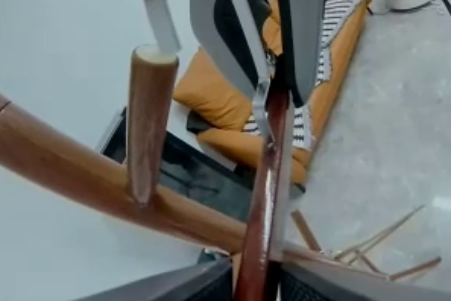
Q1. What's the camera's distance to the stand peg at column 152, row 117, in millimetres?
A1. The camera is 84 millimetres from the stand peg at column 152, row 117.

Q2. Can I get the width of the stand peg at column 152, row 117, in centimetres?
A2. Roughly 1.6 centimetres.

